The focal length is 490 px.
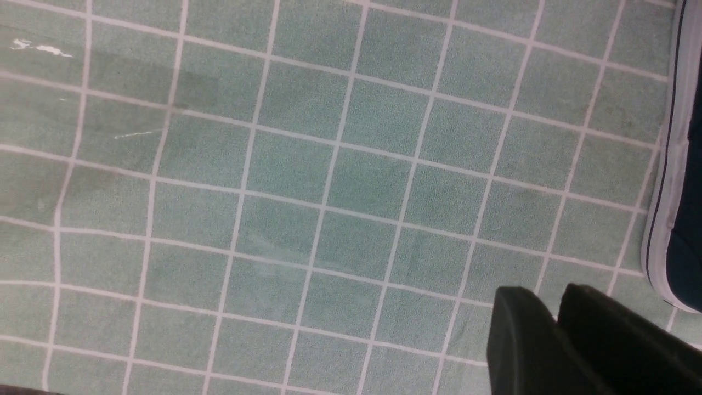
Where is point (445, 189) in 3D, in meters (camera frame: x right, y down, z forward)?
(0.056, -0.009, 0.304)

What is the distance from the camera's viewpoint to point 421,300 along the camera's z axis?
31.7 cm

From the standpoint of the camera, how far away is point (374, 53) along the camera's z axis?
0.941ft

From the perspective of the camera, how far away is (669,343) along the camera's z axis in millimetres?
93

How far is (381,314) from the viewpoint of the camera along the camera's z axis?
1.040 feet

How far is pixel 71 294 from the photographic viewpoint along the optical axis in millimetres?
301

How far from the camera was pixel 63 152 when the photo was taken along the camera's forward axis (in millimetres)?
285

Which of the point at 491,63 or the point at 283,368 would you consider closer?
the point at 491,63

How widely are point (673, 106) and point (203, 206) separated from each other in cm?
28.6

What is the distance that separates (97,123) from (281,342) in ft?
0.559

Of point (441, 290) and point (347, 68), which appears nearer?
point (347, 68)

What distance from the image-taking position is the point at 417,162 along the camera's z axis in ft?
0.986

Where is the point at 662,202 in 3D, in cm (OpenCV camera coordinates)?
(18.5, 0.0, 29.9)

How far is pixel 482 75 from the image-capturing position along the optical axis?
293 mm

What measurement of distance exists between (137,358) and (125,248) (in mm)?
72

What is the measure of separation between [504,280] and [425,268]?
0.051 metres

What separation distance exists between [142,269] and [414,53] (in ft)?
0.682

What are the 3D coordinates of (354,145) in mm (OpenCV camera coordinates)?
(0, -35, 295)

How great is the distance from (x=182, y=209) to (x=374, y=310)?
5.26 inches

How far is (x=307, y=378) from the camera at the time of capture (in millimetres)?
323
